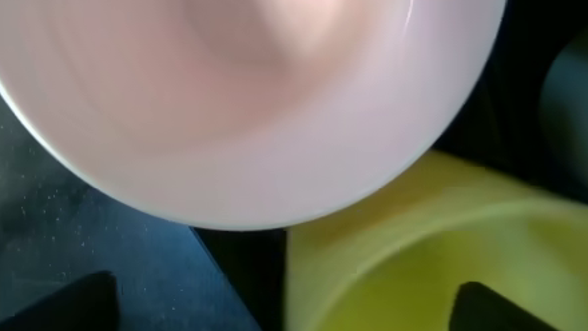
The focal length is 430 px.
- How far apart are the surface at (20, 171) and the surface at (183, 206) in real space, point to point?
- They're about 0.125 meters apart.
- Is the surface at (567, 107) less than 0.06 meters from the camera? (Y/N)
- N
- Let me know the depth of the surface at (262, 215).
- The surface at (262, 215) sits about 0.067 meters away.
